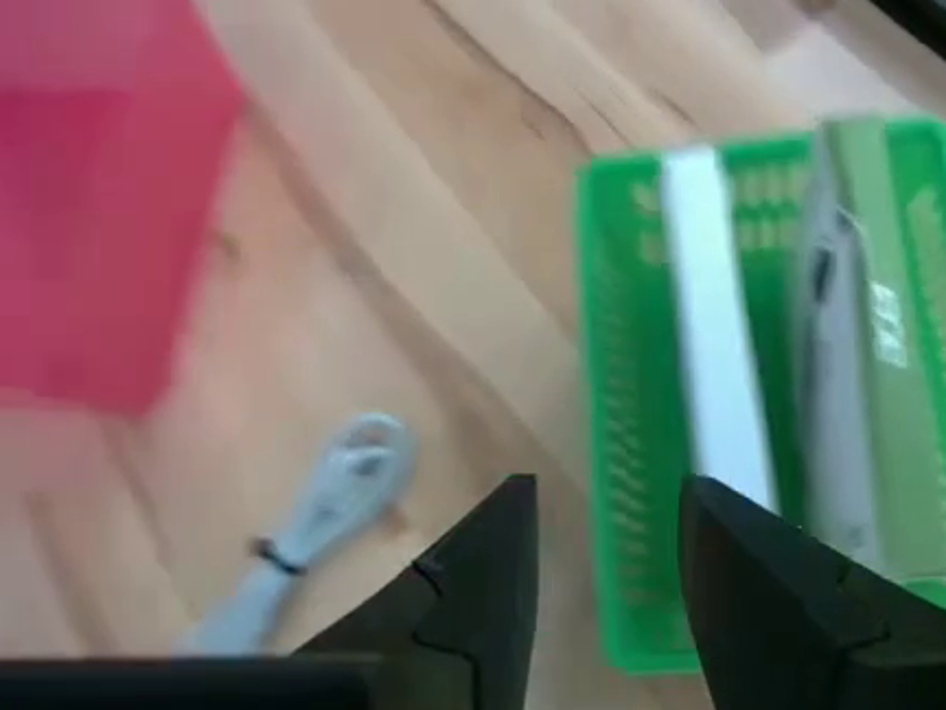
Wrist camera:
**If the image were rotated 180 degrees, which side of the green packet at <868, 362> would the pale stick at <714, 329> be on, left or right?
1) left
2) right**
2

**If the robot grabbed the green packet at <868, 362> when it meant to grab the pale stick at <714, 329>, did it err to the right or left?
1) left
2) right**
2

